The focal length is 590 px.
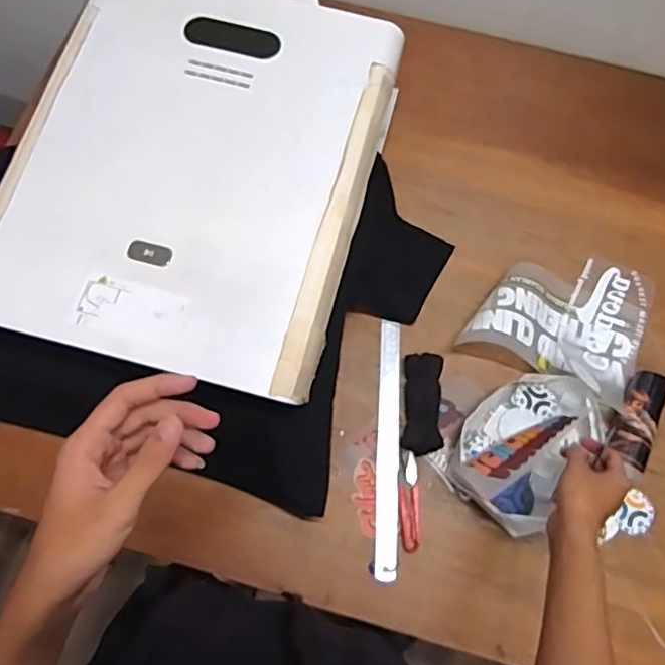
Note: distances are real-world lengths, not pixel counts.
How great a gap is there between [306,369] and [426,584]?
314 millimetres

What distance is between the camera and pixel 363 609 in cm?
70.8

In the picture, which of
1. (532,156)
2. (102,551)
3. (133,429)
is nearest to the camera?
(102,551)

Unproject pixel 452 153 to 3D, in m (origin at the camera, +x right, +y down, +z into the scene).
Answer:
(0.186, -0.277, 0.906)

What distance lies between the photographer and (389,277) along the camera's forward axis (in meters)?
0.822

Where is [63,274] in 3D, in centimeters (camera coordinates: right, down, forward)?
(-29.0, -6.3, 63.4)

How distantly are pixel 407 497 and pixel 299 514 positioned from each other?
142 mm

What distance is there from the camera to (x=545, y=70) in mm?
982

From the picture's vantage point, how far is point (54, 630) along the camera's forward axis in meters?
0.350

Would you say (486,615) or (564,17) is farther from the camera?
(564,17)

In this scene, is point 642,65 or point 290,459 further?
point 642,65

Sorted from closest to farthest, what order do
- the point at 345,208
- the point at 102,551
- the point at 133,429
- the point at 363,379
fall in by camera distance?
the point at 102,551
the point at 133,429
the point at 345,208
the point at 363,379

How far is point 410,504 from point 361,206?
37.3 cm

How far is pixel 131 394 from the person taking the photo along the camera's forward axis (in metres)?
0.373

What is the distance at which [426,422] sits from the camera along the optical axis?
76.5 centimetres

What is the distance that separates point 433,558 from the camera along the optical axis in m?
0.725

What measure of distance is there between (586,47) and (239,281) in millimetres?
762

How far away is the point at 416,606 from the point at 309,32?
2.361ft

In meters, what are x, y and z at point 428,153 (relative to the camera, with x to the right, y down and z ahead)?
(0.148, -0.274, 0.897)

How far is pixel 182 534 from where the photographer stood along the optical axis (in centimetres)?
72.3

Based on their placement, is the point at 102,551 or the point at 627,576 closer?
the point at 102,551

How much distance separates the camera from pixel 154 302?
635 millimetres

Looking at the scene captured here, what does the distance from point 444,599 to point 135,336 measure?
1.575 ft
